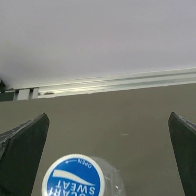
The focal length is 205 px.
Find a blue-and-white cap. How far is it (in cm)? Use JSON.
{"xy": [73, 185], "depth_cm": 9.1}
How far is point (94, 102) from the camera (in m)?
0.376
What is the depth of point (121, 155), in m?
0.317
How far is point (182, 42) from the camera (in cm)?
41.1
